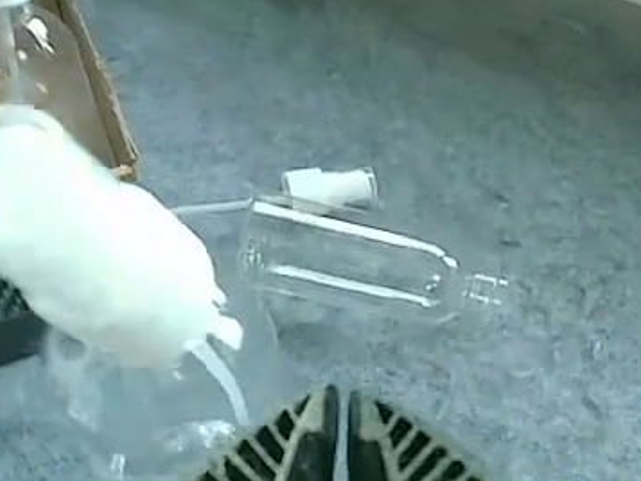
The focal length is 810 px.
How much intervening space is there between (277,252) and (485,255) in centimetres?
9.5

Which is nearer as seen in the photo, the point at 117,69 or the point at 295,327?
the point at 295,327

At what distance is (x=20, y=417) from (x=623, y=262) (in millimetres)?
264

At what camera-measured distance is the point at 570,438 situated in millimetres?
313

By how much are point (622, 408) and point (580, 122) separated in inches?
6.45

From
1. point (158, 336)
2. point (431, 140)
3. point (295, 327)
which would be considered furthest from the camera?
point (431, 140)

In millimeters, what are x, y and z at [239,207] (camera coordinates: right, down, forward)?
(-37, -15, 383)

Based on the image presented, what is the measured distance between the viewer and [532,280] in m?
0.36

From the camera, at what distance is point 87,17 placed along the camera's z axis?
0.46 m

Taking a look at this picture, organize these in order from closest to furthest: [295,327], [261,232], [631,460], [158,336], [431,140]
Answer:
[158,336] → [631,460] → [295,327] → [261,232] → [431,140]

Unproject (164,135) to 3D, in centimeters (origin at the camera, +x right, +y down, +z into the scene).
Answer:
(-7.6, -5.2, 40.9)

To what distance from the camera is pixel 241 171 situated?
0.40m

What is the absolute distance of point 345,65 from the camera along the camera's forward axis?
0.44 meters

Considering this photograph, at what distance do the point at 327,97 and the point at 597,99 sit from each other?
14.6 centimetres

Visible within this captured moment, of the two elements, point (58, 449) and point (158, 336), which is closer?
point (158, 336)

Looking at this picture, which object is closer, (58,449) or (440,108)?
(58,449)

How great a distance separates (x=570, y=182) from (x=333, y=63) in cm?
14.3

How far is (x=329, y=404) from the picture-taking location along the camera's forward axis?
13.0cm

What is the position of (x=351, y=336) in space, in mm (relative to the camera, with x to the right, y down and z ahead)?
(13, 41, 341)

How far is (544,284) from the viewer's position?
1.170 feet

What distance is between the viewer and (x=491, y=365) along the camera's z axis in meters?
0.33

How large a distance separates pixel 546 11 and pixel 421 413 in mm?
272

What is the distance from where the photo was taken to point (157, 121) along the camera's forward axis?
414 mm
